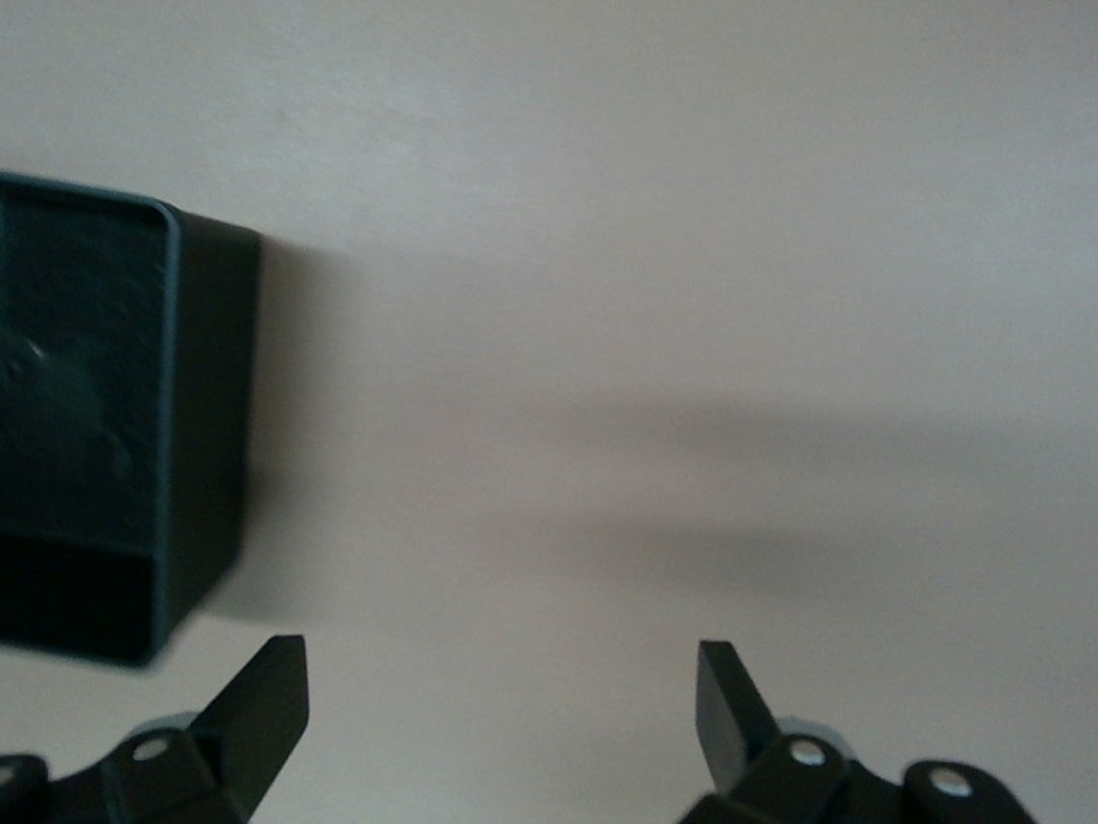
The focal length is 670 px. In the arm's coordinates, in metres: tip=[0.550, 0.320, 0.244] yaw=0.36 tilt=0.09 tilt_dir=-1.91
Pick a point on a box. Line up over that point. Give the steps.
Box: pixel (105, 431)
Spot straight below the gripper: (555, 436)
Offset right in the image ≈ -0.286 m
Offset up in the image ≈ 0.005 m
Image right, in the arm's axes = (cos(yaw), sin(yaw)) = (cos(0.36), sin(0.36)) = (0.936, 0.352)
Image up, in the arm's axes = (-sin(yaw), cos(yaw)) = (-0.352, 0.936)
Move = offset right * image right + offset up * image up = -0.286 * (0.936, 0.352) + 0.005 * (-0.352, 0.936) = (-0.269, -0.096) m
New position = tip + move = (0.550, 0.320) + (-0.269, -0.096) = (0.281, 0.224) m
Distance to move = sqrt((-0.269)^2 + (-0.096)^2) = 0.286 m
Lined up to begin with (within 0.02 m)? 0.286 >= 0.02, so no
